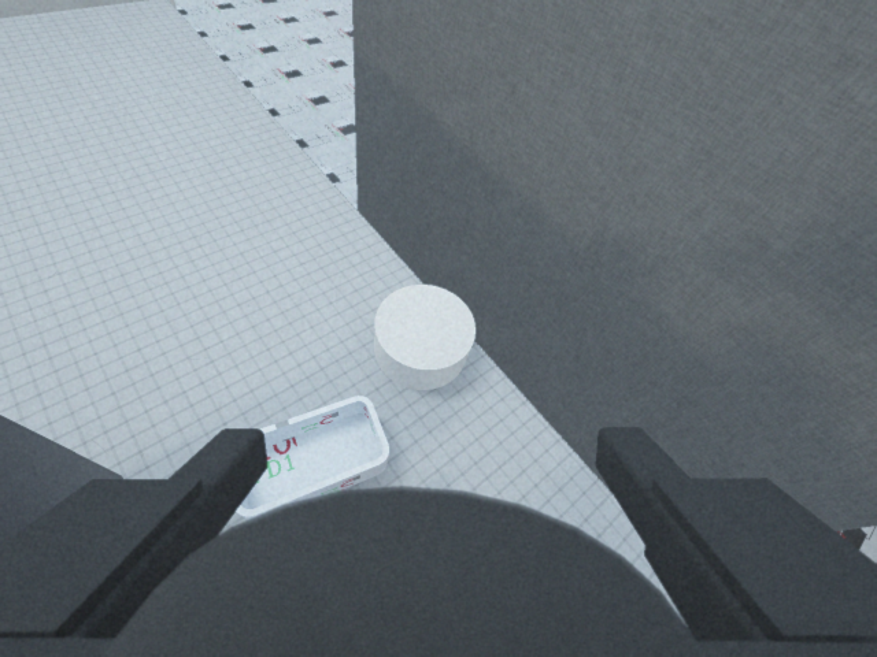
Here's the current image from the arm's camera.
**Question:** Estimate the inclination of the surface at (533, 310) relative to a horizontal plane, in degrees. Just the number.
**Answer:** 90

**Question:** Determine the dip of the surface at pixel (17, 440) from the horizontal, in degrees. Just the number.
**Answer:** 90

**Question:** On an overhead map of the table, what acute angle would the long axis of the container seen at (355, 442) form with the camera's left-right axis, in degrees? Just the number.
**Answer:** 25

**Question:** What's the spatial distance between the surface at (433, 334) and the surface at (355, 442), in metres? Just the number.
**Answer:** 0.070

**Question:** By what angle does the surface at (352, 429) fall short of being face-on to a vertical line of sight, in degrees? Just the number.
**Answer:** 0

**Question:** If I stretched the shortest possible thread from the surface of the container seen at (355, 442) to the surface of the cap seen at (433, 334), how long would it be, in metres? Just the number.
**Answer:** 0.023

